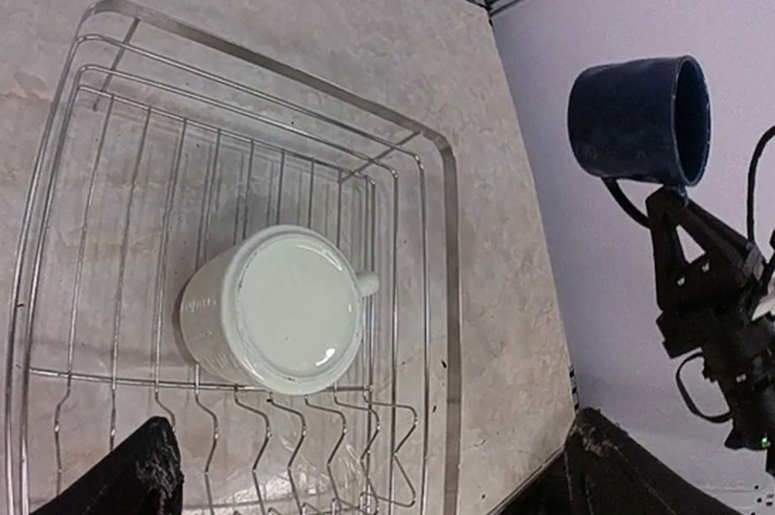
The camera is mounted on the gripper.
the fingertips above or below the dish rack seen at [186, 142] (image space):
below
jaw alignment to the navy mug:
right by 176 millimetres, then up by 9 millimetres
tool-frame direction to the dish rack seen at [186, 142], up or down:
down
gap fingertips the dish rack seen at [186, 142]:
333 millimetres
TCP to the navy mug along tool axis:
218 millimetres
